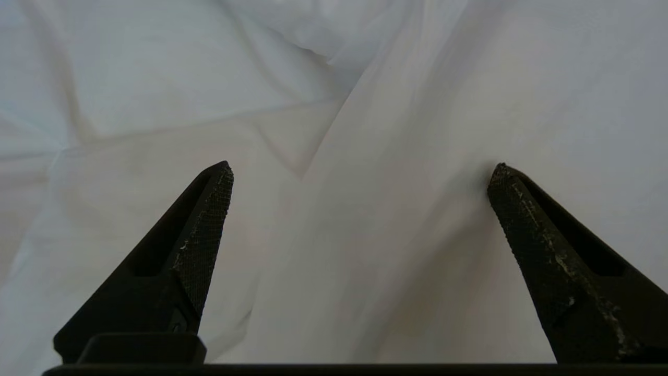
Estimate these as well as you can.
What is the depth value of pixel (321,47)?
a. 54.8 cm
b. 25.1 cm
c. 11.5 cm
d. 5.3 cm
b. 25.1 cm
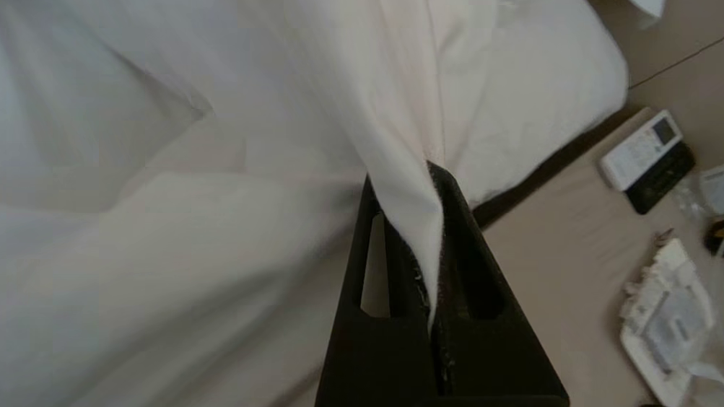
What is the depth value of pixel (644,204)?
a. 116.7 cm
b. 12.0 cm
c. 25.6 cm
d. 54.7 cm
d. 54.7 cm
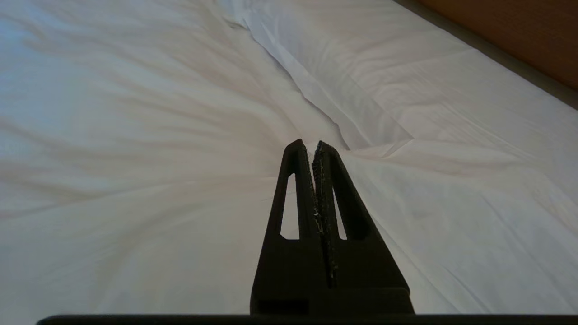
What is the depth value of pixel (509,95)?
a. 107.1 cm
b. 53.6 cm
b. 53.6 cm
